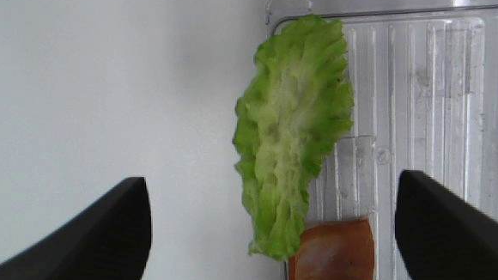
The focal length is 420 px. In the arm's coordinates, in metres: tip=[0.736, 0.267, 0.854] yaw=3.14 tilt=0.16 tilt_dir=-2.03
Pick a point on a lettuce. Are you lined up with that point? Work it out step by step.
Lettuce: pixel (294, 108)
Going straight down, the gripper lands at: (260, 153)
Offset right in the picture ≈ 0.019 m
Offset up in the picture ≈ 0.006 m
Picture right, in the arm's axes = (cos(yaw), sin(yaw)) = (cos(3.14), sin(3.14)) = (-1.000, 0.002)
Picture up, in the arm's axes = (-sin(yaw), cos(yaw)) = (-0.002, -1.000)
Move = offset right × picture right + offset up × picture up = 0.019 × (-1.000, 0.002) + 0.006 × (-0.002, -1.000) = (-0.019, -0.006) m
New position = tip + move = (0.736, 0.267) + (-0.019, -0.006) = (0.717, 0.261) m
Distance to move = √((-0.019)² + (-0.006)²) = 0.01992 m
Lined up (within 0.02 m)? 0.01992 < 0.02, so yes
